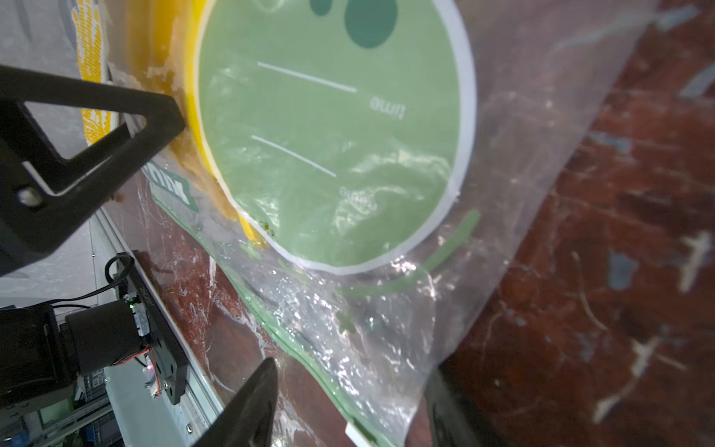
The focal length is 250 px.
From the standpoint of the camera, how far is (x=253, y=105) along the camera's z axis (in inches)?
3.98

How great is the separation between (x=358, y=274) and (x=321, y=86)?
6.6cm

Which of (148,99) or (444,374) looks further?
(148,99)

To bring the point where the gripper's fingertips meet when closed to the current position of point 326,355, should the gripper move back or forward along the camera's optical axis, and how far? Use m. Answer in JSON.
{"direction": "forward", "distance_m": 0.034}

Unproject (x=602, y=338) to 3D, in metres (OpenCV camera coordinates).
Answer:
(0.066, 0.027, 0.065)

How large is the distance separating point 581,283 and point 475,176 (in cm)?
3.8

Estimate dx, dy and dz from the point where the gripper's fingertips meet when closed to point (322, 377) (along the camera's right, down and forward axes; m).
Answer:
(-0.015, 0.025, 0.038)

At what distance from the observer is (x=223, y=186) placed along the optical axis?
12.0 cm

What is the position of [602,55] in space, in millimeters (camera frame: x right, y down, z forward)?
(59, -37, 59)

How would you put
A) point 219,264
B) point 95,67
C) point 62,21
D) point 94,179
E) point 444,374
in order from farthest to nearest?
point 62,21 → point 95,67 → point 219,264 → point 94,179 → point 444,374

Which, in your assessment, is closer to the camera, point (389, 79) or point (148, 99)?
point (389, 79)

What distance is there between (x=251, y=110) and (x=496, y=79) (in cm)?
8.7

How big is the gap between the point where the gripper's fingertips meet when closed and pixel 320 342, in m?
0.04

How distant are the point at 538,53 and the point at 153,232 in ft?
1.10

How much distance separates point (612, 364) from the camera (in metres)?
0.07

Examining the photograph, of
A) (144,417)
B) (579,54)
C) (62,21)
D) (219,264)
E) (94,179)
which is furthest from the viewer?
(144,417)

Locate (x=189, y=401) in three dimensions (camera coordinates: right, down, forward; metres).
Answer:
(-0.170, 0.175, 0.268)

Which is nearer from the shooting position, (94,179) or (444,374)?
(444,374)

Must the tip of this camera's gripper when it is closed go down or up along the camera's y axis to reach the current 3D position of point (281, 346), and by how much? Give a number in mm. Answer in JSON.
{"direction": "down", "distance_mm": 18}

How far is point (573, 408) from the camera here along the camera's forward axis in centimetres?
7.1

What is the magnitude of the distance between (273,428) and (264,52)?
0.12m

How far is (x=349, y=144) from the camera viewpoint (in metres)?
0.09

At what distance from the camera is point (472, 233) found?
0.264ft

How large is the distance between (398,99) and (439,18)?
20mm

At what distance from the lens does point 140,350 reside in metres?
0.28

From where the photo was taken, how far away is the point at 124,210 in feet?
1.07

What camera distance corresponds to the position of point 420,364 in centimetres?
9.8
